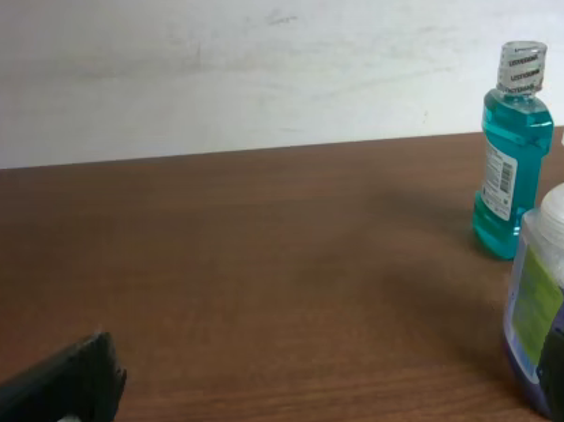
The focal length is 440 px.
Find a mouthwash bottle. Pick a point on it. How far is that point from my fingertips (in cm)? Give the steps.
Where the fingertips would meet: at (330, 353), depth ≈ 9.5 cm
Mouthwash bottle: at (517, 119), depth ≈ 33.1 cm
Forward = object depth - fingertip depth = 33.1 - 9.5 = 23.6 cm
Right of the fingertips ≈ 13.8 cm
Down from the fingertips ≈ -9.2 cm
Straight-line distance = sqrt(forward^2 + right^2 + down^2) = sqrt(23.6^2 + 13.8^2 + (-9.2)^2) = 28.8 cm
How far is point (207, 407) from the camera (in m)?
0.279
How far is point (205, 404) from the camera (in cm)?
28.1
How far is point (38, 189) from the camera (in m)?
0.568
